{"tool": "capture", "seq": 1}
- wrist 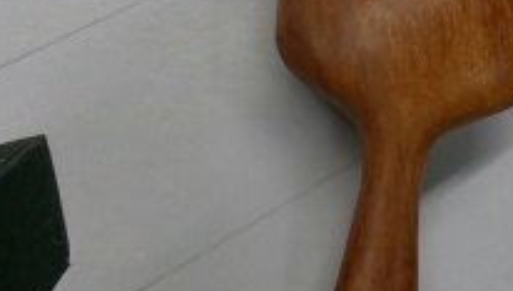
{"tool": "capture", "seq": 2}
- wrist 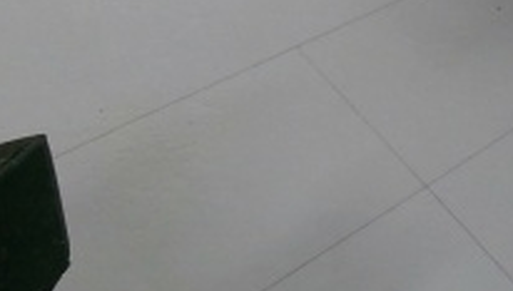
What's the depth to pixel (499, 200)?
Looking through the camera, pixel (499, 200) is about 21.7cm away.
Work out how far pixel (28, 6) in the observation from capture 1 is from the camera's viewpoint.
The distance between the camera and pixel (28, 6) in the observation from capture 1 comes out to 20.7cm.
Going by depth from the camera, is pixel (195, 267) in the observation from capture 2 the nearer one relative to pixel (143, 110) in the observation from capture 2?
Yes
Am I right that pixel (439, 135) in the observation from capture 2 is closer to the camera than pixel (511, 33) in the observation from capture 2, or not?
Yes
